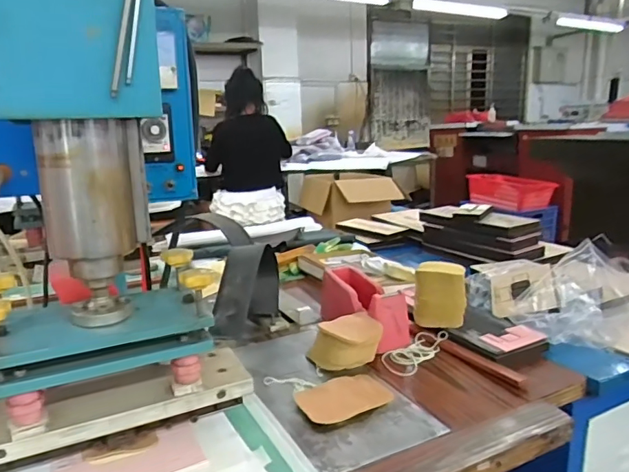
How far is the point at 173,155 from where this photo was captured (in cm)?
75.9

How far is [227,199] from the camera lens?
262.6cm

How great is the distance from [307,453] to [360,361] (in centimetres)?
20.8

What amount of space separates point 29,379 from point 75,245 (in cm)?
13.5

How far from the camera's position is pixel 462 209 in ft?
4.196

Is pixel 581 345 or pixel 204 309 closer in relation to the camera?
pixel 204 309

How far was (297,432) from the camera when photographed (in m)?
0.608

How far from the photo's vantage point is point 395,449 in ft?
1.919

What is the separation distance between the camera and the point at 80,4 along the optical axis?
43.1 cm

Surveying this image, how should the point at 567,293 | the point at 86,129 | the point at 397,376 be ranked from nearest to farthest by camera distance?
1. the point at 86,129
2. the point at 397,376
3. the point at 567,293

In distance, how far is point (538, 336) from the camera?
79.7cm

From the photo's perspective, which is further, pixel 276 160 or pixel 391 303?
pixel 276 160

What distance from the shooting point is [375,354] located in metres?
0.779

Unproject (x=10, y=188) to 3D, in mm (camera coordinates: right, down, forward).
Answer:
(-402, -63, 671)

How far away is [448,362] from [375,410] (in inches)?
7.20

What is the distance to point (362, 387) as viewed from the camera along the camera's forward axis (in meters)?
0.682

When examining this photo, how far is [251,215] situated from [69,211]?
2128mm

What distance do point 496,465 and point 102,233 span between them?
0.496 m

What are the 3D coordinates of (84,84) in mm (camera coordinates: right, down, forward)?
(-201, -133, 443)

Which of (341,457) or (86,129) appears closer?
(86,129)

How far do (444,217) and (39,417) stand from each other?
1.010 meters

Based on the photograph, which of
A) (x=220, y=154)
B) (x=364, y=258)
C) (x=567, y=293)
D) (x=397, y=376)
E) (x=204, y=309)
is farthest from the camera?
(x=220, y=154)

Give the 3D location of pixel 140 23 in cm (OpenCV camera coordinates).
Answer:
(-15.6, -19.0, 45.3)
